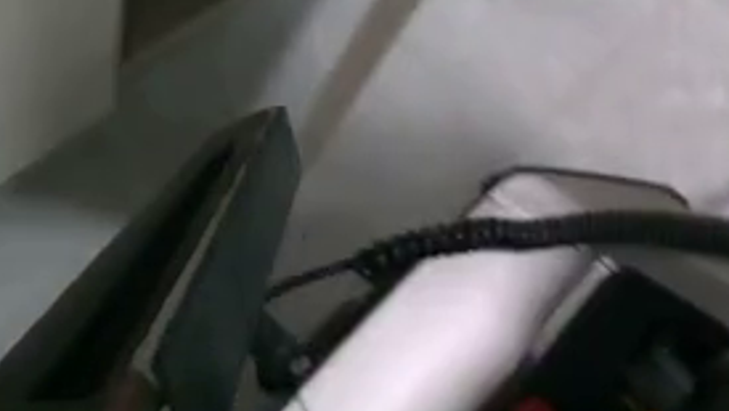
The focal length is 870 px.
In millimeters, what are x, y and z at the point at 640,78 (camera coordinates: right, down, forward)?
(296, -138, 895)

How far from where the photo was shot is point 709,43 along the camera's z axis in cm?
93.3

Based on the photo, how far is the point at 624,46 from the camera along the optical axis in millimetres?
895

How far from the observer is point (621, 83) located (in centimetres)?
88.7

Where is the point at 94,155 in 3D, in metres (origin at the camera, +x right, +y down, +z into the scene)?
(-0.200, -0.040, 0.718)

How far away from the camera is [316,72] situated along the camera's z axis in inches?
31.05

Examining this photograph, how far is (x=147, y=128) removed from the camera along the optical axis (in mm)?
733

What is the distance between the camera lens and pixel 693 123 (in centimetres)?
90.9

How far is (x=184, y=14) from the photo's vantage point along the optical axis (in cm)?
65.2

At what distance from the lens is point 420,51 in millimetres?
823

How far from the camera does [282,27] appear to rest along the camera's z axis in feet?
2.566
